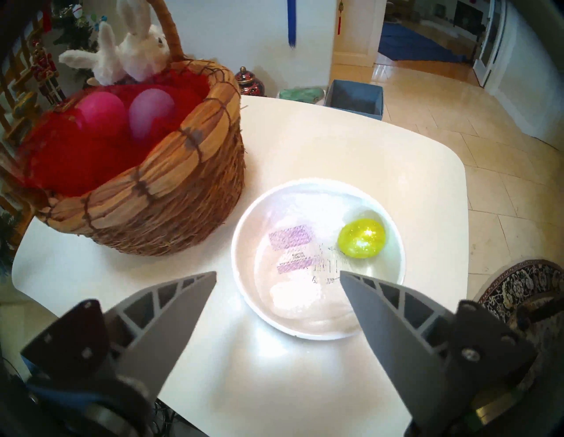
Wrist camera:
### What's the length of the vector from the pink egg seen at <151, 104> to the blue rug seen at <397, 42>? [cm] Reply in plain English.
It's about 397 cm.

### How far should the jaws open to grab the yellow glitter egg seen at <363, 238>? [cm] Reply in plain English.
4 cm wide.

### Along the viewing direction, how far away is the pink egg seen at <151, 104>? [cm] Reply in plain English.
16 cm, roughly.

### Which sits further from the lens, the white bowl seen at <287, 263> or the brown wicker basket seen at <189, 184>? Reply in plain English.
The more distant is the white bowl.

